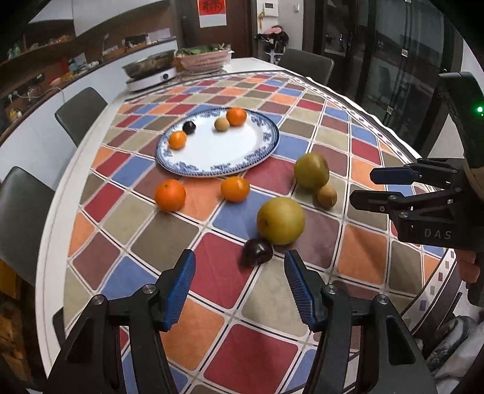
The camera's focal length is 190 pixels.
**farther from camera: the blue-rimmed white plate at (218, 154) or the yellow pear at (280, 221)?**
the blue-rimmed white plate

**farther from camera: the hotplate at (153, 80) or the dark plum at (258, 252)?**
the hotplate

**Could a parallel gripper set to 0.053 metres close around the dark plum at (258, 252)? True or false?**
true

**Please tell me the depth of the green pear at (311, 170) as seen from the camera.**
about 20.9 centimetres

